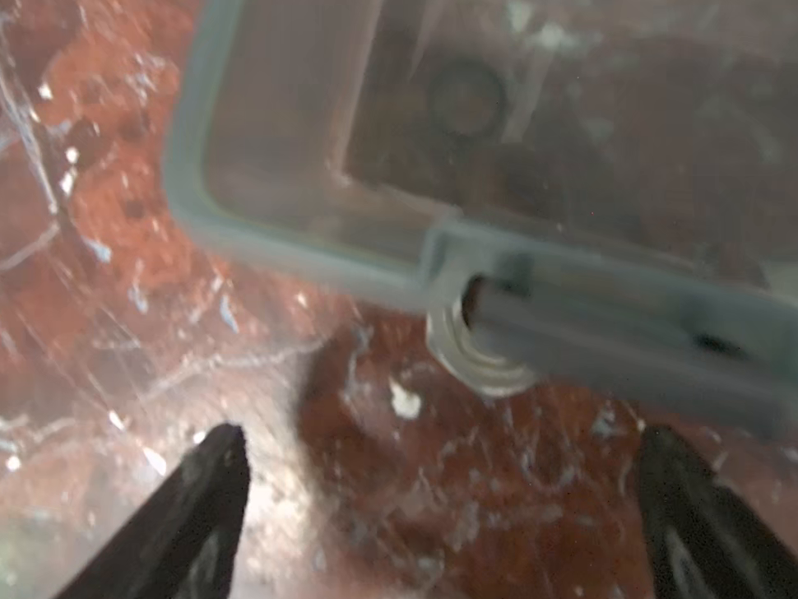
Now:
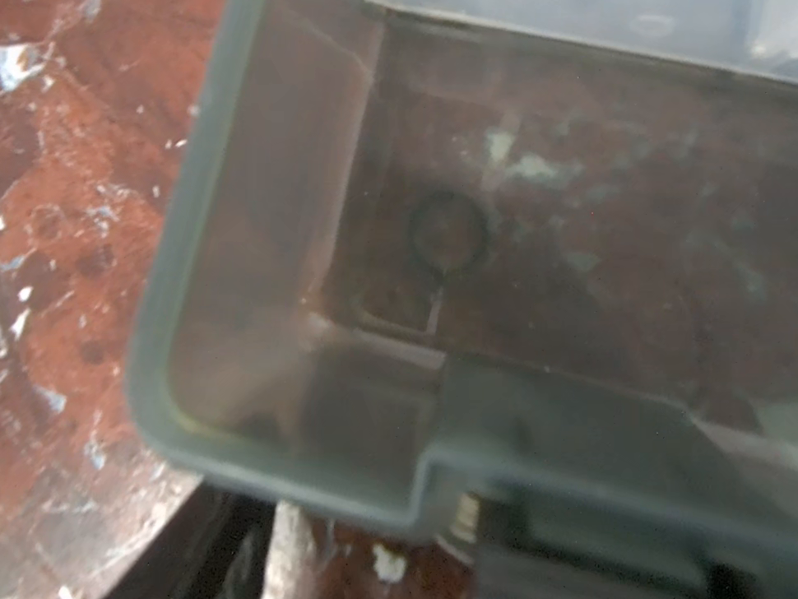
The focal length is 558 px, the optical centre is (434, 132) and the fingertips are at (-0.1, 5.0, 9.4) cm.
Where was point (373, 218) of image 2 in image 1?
[394, 88]
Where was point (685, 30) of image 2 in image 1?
out of view
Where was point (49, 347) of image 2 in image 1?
[95, 204]
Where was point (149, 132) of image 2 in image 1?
[183, 6]
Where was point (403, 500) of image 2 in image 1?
[415, 270]
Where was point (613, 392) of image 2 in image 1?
[623, 249]
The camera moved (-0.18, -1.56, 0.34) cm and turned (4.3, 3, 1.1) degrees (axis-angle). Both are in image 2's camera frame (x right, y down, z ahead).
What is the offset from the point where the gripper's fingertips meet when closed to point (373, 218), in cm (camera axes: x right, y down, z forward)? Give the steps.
Same point in image 1: (394, 88)
Lens distortion: small, but non-square pixels can throw off triangulation
Estimated depth ≈ 10.7 cm
Right of the camera ≈ -1.2 cm
Down from the camera ≈ 1.5 cm
Offset = (right, down, depth) - fingertips = (-1.2, 1.5, 10.7) - (-0.1, 5.0, 9.4) = (-1.1, -3.5, 1.3) cm
Would closing now pinch that exact spot? no
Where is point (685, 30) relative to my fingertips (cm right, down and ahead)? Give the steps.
Same point in image 1: out of view, so can't triangulate
Estimated depth ≈ 9.1 cm
Right of the camera = (x - centre x) × depth / focal length = (685 - 434) × 9.1 / 558 = 4.1 cm
Down from the camera = (y - centre y) × depth / focal length = (30 - 132) × 9.1 / 558 = -1.7 cm
Offset = (right, down, depth) - fingertips = (4.1, -1.7, 9.1) - (-0.1, 5.0, 9.4) = (4.2, -6.7, -0.3) cm
Would closing now pinch that exact spot? no
